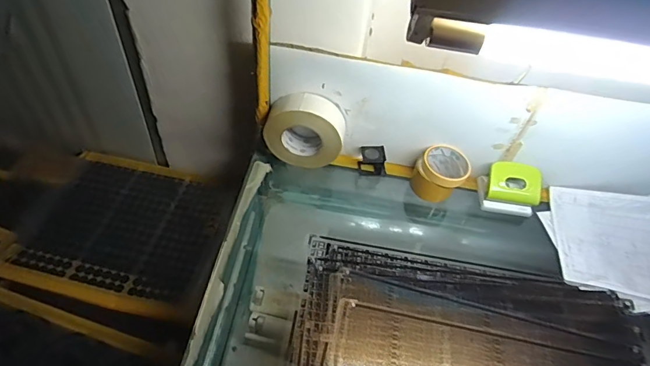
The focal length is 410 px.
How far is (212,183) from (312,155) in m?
0.37

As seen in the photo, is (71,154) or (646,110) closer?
(646,110)

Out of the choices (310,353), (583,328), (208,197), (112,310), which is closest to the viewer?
(310,353)

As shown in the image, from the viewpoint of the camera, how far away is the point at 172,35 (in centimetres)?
78.0

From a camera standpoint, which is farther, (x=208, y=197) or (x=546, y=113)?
(x=208, y=197)

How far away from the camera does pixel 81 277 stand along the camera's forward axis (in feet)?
2.85

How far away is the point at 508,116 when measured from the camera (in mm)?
740

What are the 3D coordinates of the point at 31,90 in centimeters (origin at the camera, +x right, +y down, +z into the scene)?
(-69.1, -21.7, 97.7)

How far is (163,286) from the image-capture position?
87.9 centimetres

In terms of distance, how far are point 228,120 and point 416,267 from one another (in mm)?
508

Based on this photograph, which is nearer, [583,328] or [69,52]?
[583,328]

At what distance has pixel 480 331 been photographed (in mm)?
652

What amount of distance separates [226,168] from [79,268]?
1.248 feet

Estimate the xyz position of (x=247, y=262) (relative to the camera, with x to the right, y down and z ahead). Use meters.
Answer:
(-0.164, 0.169, 0.881)

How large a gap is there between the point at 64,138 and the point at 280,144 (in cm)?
64.1

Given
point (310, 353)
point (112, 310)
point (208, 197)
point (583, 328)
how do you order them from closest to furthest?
1. point (310, 353)
2. point (583, 328)
3. point (112, 310)
4. point (208, 197)

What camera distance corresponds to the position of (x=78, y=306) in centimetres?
83.0

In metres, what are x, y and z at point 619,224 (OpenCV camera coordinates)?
(0.575, 0.080, 0.809)

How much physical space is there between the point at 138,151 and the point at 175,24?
449 mm

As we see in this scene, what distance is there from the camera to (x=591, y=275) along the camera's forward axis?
73.6 centimetres

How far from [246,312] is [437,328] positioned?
36.7cm

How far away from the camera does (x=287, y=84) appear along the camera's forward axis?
0.76 metres

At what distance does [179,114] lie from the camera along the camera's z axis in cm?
93.2
